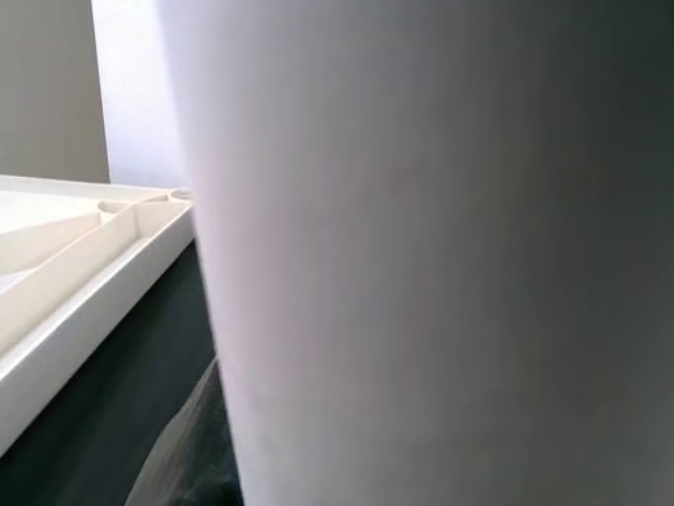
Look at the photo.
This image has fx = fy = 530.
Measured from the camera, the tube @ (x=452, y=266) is 0.047 m away.
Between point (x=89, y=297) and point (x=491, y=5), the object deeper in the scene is point (x=89, y=297).
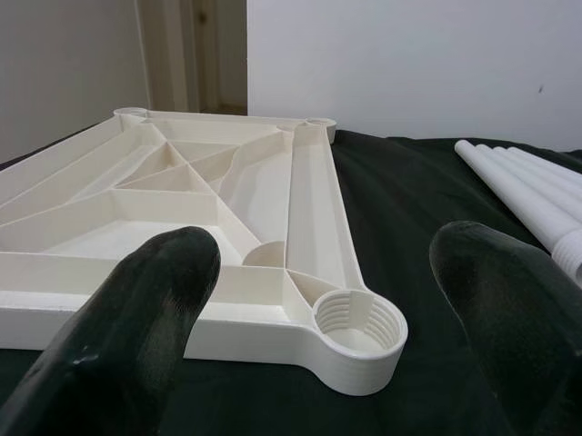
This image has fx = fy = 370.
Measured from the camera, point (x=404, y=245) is 0.325 m away.
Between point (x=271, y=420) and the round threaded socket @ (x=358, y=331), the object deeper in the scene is the round threaded socket @ (x=358, y=331).
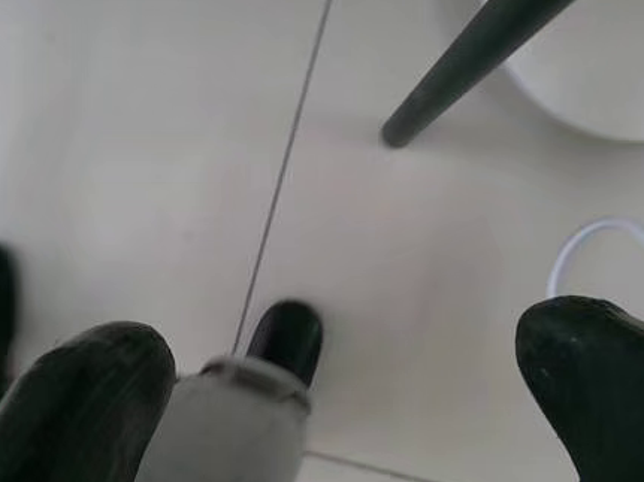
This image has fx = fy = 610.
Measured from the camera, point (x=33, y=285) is 0.575 m away.
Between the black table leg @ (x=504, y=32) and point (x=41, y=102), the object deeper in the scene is point (x=41, y=102).
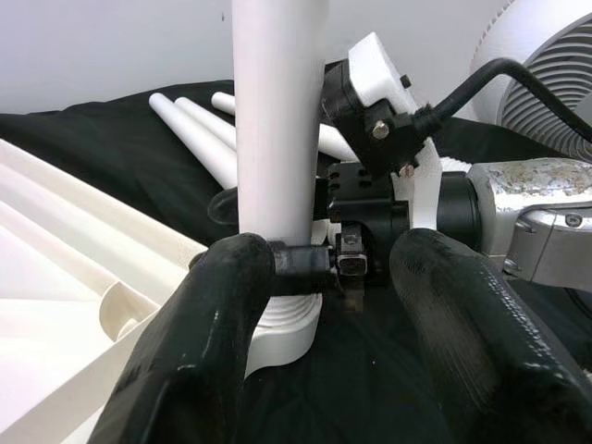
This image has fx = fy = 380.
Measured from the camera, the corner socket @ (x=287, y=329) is 0.196 m away.
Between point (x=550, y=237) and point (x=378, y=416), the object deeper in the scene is point (x=378, y=416).
